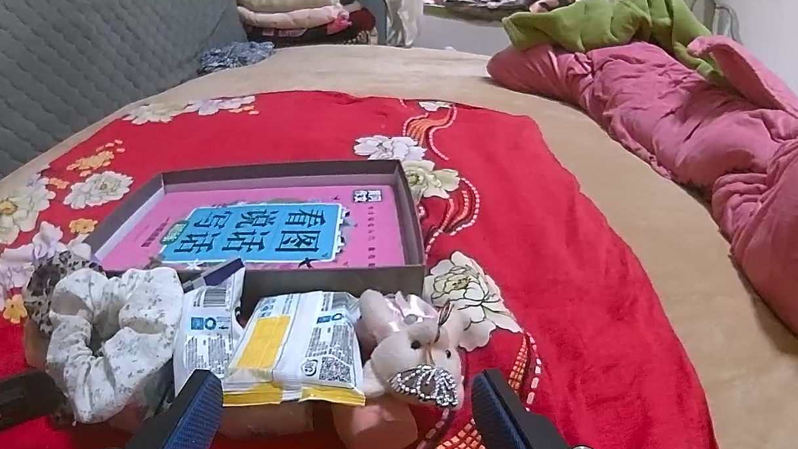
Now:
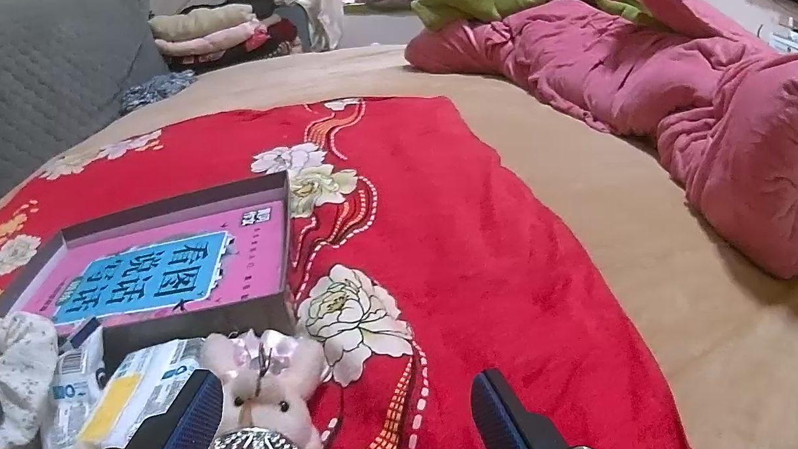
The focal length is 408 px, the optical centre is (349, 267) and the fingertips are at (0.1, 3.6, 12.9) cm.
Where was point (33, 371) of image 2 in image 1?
[161, 303]
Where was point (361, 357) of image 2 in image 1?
[487, 328]
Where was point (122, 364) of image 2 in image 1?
[261, 307]
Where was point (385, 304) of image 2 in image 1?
[495, 291]
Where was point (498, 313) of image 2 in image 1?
[582, 315]
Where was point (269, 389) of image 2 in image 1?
[443, 337]
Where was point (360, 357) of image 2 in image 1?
[486, 328]
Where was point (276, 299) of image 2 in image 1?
[408, 271]
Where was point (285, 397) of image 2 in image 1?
[449, 347]
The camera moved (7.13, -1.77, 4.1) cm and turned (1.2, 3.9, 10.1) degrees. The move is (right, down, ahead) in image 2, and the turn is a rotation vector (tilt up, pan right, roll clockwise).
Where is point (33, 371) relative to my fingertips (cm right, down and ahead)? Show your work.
Same point in image 1: (161, 303)
Lens distortion: too large to triangulate
Depth by eye ≈ 17.2 cm
Right of the camera ≈ -17.8 cm
Down from the camera ≈ 5.8 cm
Offset = (right, down, depth) − fingertips = (-17.8, 5.8, 17.2) − (0.1, 3.6, 12.9) = (-17.9, 2.2, 4.3) cm
Is that point where the fingertips would close? no
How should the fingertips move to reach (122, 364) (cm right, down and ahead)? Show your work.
Same point in image 1: (261, 307)
Lens distortion: too large to triangulate
Depth by eye ≈ 22.1 cm
Right of the camera ≈ -14.2 cm
Down from the camera ≈ 6.1 cm
Offset = (right, down, depth) − fingertips = (-14.2, 6.1, 22.1) − (0.1, 3.6, 12.9) = (-14.3, 2.5, 9.2) cm
Is that point where the fingertips would close? no
